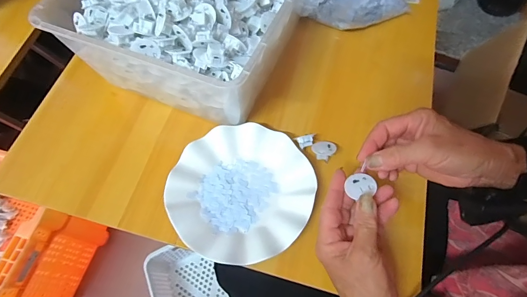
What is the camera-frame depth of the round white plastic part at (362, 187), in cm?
34.9
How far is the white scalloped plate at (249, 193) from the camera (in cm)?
42.4
